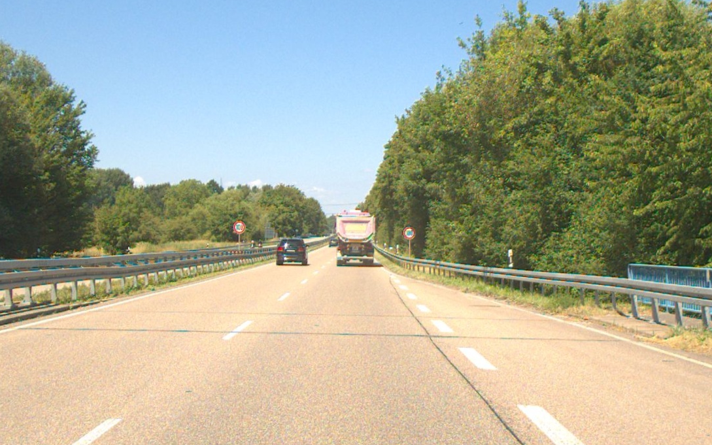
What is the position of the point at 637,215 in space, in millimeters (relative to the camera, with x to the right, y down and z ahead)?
(7214, -161, 27073)

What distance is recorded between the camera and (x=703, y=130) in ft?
101

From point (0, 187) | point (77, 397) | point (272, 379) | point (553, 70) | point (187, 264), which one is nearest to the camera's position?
point (77, 397)

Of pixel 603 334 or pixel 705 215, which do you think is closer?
pixel 603 334

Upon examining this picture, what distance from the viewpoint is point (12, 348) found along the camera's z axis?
1516cm

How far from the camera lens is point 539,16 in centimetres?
3910

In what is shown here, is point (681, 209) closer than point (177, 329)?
No

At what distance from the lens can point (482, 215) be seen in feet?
134

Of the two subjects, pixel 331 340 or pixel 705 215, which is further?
pixel 705 215

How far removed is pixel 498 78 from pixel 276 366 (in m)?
28.3

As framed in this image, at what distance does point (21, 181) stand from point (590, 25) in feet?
148

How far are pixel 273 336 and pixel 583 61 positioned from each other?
2334 centimetres

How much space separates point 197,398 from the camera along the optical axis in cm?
1051

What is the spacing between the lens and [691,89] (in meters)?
26.0

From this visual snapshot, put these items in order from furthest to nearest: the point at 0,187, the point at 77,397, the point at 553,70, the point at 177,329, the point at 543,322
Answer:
the point at 0,187 → the point at 553,70 → the point at 543,322 → the point at 177,329 → the point at 77,397

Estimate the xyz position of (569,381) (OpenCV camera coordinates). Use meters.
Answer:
(2.54, 1.81, 12.56)

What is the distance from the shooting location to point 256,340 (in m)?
17.1

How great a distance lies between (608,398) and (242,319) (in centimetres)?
1136

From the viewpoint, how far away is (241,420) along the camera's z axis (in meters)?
9.11

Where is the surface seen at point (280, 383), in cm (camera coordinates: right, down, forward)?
(-83, 171, 1166)

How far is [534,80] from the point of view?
125 feet

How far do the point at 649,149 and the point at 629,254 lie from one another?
2.94m

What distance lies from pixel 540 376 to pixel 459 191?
32.6 metres
